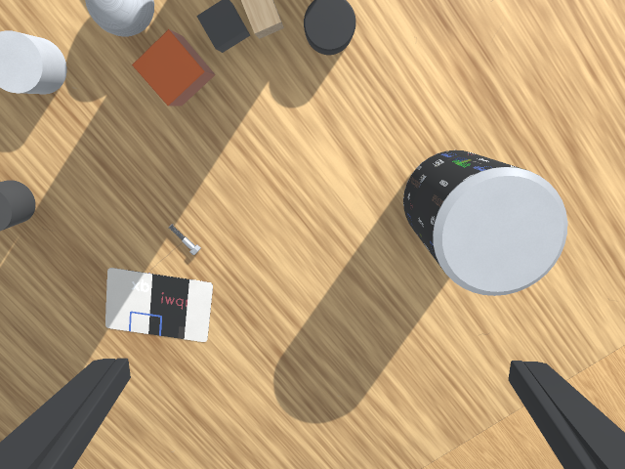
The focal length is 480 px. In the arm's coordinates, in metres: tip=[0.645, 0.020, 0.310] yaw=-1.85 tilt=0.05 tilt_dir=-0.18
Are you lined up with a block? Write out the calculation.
Block: at (263, 17)
Spot straight below the gripper: (320, 178)
Offset right in the picture ~ -0.038 m
Offset up in the picture ~ 0.110 m
Picture right, in the arm's axes = (cos(yaw), sin(yaw)) = (cos(-1.85), sin(-1.85)) = (-0.276, -0.961)
Picture up, in the arm's axes = (-sin(yaw), cos(yaw)) = (0.961, -0.276)
Move = offset right * picture right + offset up * picture up = -0.038 * (-0.276, -0.961) + 0.110 * (0.961, -0.276) = (0.116, 0.006) m
Goal = tip + move = (0.645, 0.020) + (0.116, 0.006) = (0.761, 0.026) m
Distance to move = sqrt(0.116**2 + 0.006**2) = 0.116 m
Lined up (within 0.02 m)? 0.116 >= 0.02, so no
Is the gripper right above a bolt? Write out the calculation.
Bolt: at (186, 240)
Spot straight below the gripper: (320, 178)
Offset right in the picture ~ -0.106 m
Offset up in the picture ~ -0.048 m
Picture right, in the arm's axes = (cos(yaw), sin(yaw)) = (cos(-1.85), sin(-1.85)) = (-0.276, -0.961)
Picture up, in the arm's axes = (-sin(yaw), cos(yaw)) = (0.961, -0.276)
Move = offset right * picture right + offset up * picture up = -0.106 * (-0.276, -0.961) + (-0.048) * (0.961, -0.276) = (-0.017, 0.115) m
Goal = tip + move = (0.645, 0.020) + (-0.017, 0.115) = (0.628, 0.135) m
Distance to move = sqrt((-0.017)**2 + 0.115**2) = 0.116 m
Lined up (within 0.02 m)? 0.116 >= 0.02, so no
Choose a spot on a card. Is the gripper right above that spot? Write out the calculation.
Card: at (158, 305)
Spot straight below the gripper: (320, 178)
Offset right in the picture ~ -0.135 m
Offset up in the picture ~ -0.104 m
Picture right, in the arm's axes = (cos(yaw), sin(yaw)) = (cos(-1.85), sin(-1.85)) = (-0.276, -0.961)
Picture up, in the arm's axes = (-sin(yaw), cos(yaw)) = (0.961, -0.276)
Move = offset right * picture right + offset up * picture up = -0.135 * (-0.276, -0.961) + (-0.104) * (0.961, -0.276) = (-0.063, 0.158) m
Goal = tip + move = (0.645, 0.020) + (-0.063, 0.158) = (0.582, 0.178) m
Distance to move = sqrt((-0.063)**2 + 0.158**2) = 0.170 m
Lined up (within 0.02 m)? 0.170 >= 0.02, so no
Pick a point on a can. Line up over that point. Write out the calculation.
Can: at (485, 221)
Spot straight below the gripper: (320, 178)
Offset right in the picture ~ 0.090 m
Offset up in the picture ~ -0.008 m
Picture right, in the arm's axes = (cos(yaw), sin(yaw)) = (cos(-1.85), sin(-1.85)) = (-0.276, -0.961)
Picture up, in the arm's axes = (-sin(yaw), cos(yaw)) = (0.961, -0.276)
Move = offset right * picture right + offset up * picture up = 0.090 * (-0.276, -0.961) + (-0.008) * (0.961, -0.276) = (-0.033, -0.084) m
Goal = tip + move = (0.645, 0.020) + (-0.033, -0.084) = (0.612, -0.064) m
Distance to move = sqrt((-0.033)**2 + (-0.084)**2) = 0.090 m
Lined up already (within 0.02 m)? 0.090 >= 0.02, so no
